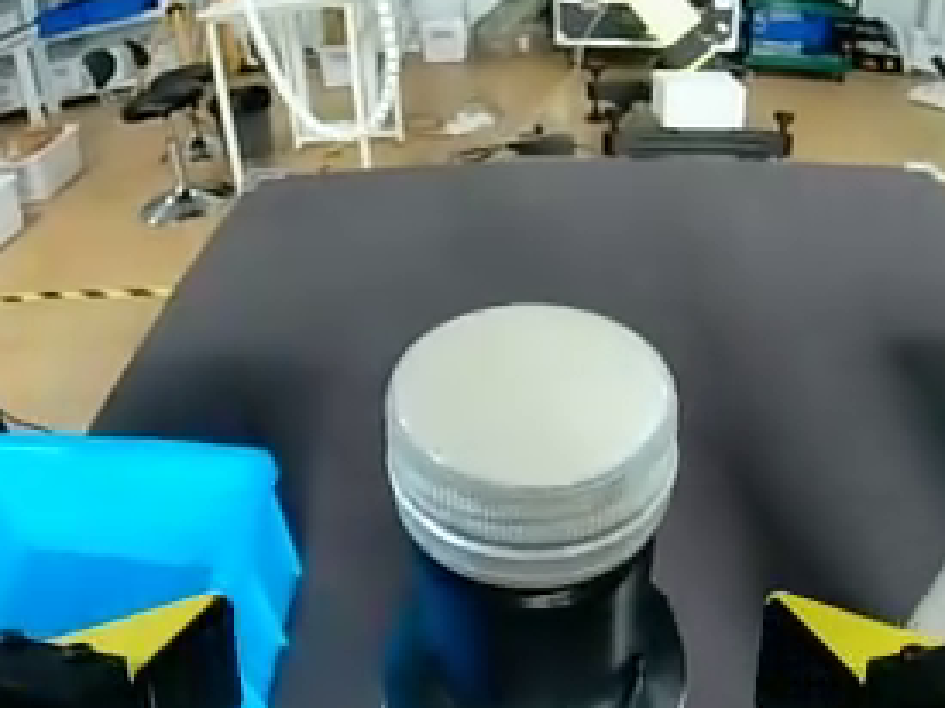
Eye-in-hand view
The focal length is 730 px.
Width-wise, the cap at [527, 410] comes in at 0.036 m.
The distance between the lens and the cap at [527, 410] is 0.092 m.
